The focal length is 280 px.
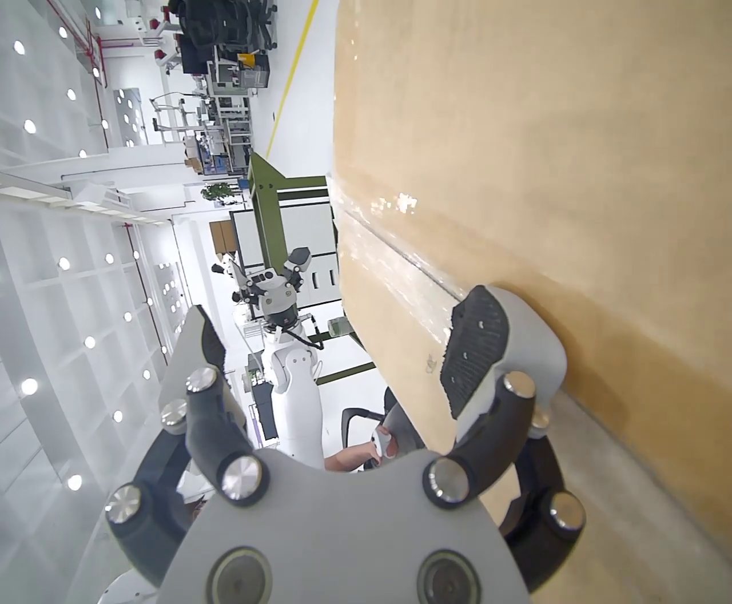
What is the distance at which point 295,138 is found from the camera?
9.624 ft

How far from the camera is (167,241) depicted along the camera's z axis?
5.874 meters

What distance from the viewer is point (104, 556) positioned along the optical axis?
3.467 meters

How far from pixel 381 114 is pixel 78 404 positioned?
6.146 meters

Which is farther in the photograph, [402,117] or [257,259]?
[257,259]

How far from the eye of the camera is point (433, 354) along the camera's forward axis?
0.148 metres

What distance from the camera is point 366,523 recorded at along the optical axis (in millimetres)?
49

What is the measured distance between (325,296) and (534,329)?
186.4 centimetres

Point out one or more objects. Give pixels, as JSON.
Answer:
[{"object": "cardboard", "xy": [514, 143]}]

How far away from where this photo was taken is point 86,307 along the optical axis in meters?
4.537

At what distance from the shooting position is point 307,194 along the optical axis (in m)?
1.074

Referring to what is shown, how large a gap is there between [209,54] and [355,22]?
449.1 centimetres

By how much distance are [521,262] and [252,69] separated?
4.479m

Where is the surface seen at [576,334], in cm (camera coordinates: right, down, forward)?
(6.5, 1.4, 7.5)

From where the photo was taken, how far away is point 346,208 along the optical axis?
8.12 inches

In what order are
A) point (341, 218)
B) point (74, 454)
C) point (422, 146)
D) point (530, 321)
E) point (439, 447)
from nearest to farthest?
point (530, 321) < point (422, 146) < point (439, 447) < point (341, 218) < point (74, 454)

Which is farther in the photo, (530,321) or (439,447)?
(439,447)

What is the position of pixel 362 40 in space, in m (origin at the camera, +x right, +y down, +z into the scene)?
(0.005, -0.123, 0.129)
